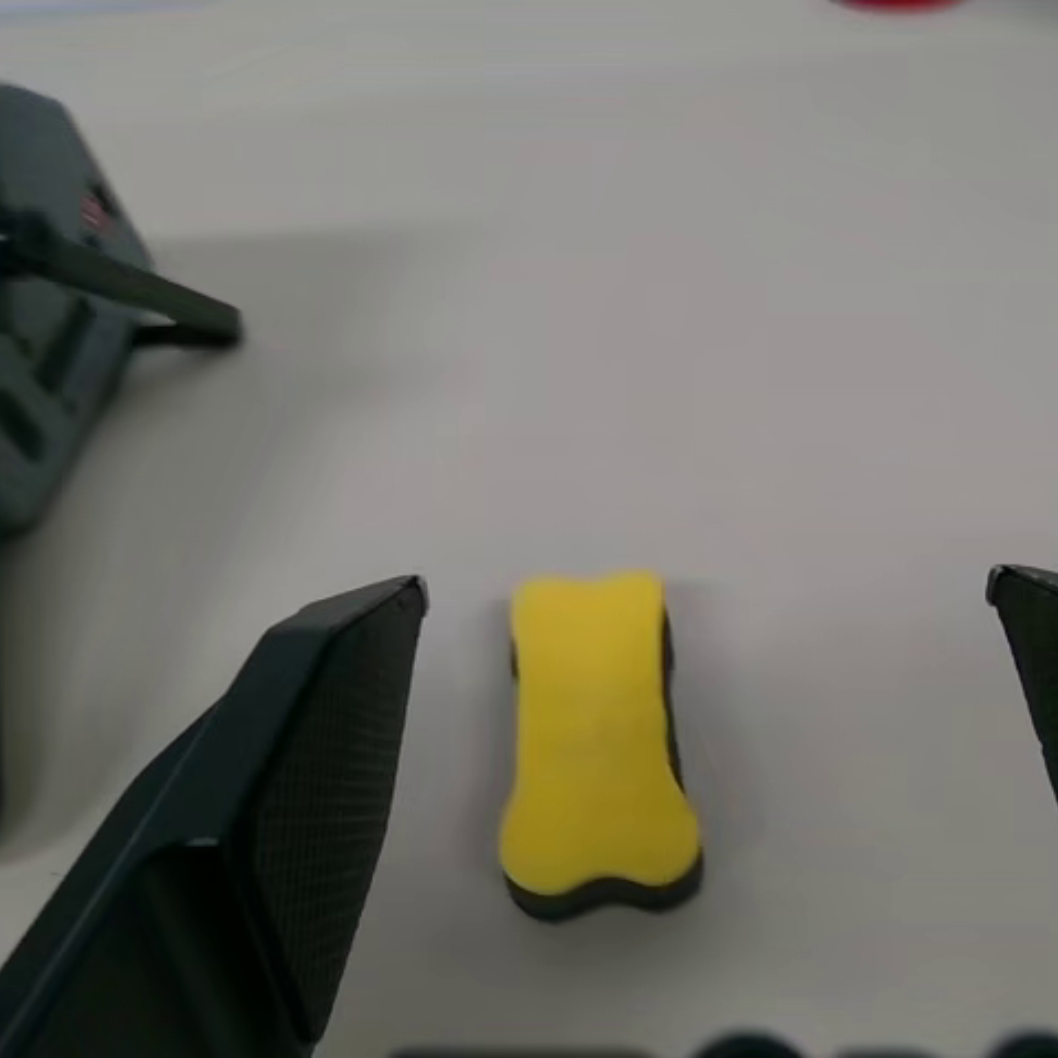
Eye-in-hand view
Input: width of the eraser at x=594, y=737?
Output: I'd put it at 3.2 centimeters.
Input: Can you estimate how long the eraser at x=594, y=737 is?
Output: 6.7 centimeters.
